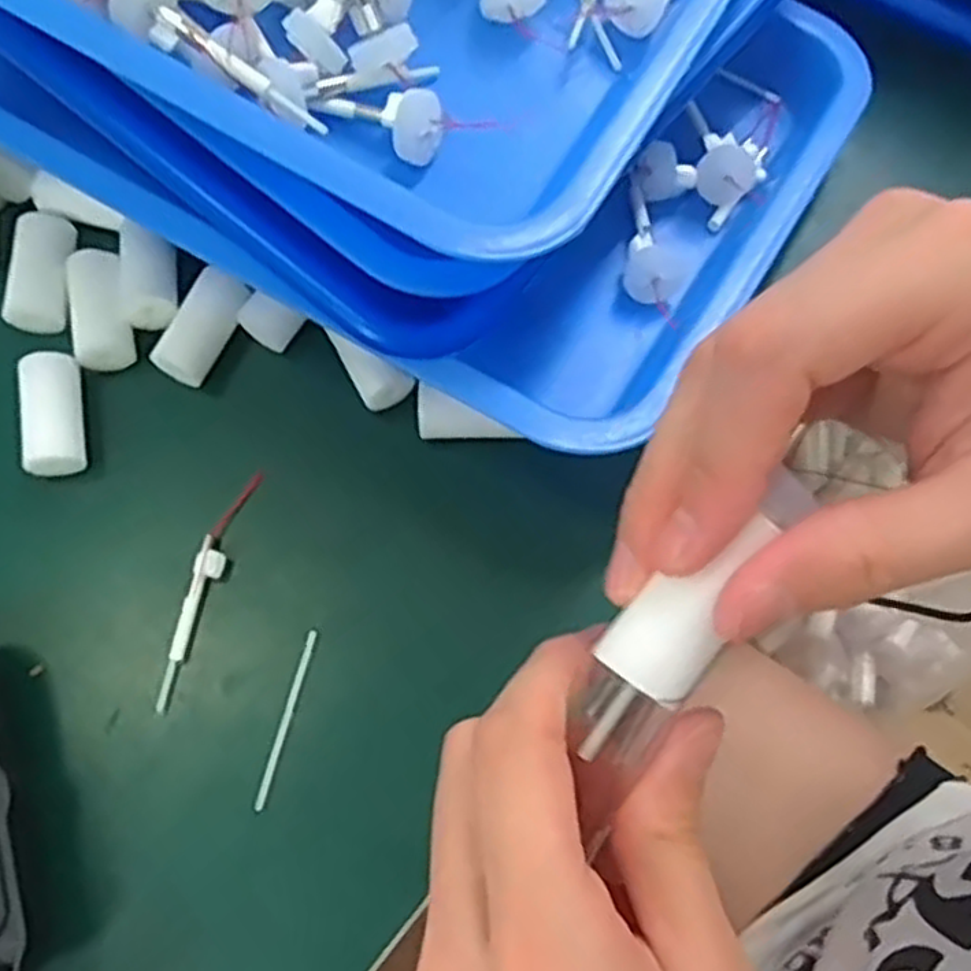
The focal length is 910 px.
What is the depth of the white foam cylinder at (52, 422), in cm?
32.5
